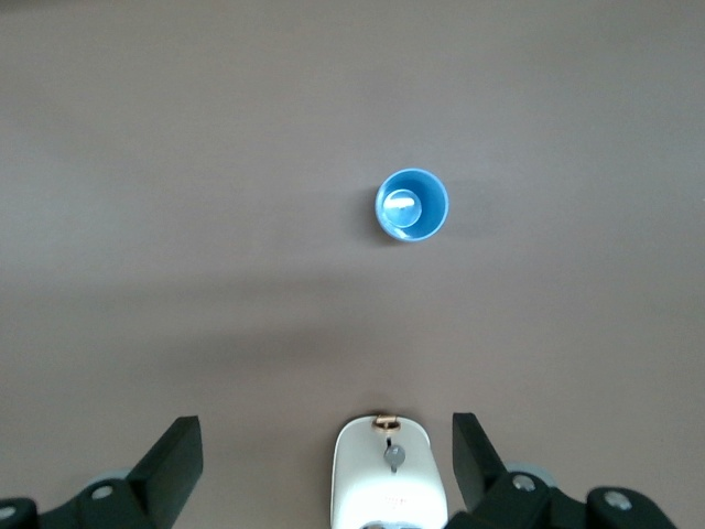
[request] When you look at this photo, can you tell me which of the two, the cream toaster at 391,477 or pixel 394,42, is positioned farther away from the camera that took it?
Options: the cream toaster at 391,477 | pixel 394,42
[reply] pixel 394,42
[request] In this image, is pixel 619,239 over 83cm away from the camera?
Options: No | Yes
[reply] No
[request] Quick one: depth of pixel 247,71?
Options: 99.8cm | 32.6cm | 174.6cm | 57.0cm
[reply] 57.0cm
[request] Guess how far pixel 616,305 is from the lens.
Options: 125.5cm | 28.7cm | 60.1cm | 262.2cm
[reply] 60.1cm
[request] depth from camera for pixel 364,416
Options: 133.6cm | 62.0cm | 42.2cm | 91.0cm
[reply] 62.0cm
